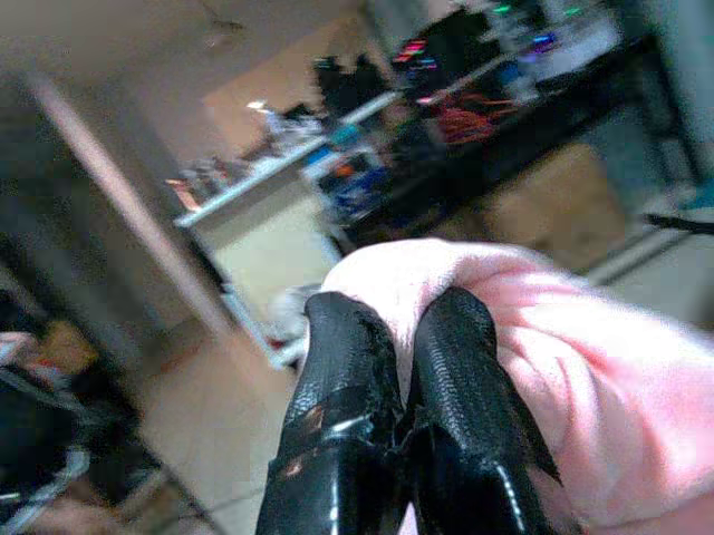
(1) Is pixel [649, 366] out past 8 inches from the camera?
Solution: no
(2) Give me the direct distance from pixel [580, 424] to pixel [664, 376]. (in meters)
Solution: about 0.028 meters
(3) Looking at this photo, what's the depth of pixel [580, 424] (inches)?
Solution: about 3.4 inches
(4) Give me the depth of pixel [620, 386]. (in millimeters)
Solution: about 98 millimeters
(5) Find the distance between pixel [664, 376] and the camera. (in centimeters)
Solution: about 9.9 centimeters
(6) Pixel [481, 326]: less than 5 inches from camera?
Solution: yes
